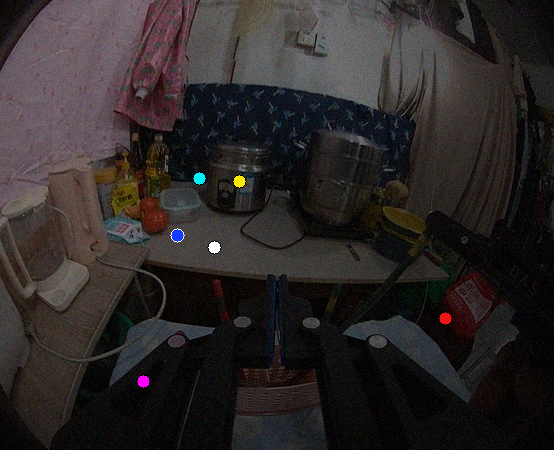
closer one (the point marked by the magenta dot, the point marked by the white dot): the point marked by the magenta dot
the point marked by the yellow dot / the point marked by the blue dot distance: 11 inches
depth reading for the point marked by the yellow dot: 29 inches
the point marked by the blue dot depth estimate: 25 inches
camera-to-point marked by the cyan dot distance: 42 inches
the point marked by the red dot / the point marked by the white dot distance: 43 inches
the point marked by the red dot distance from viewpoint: 28 inches
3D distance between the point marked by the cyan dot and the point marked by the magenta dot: 44 inches
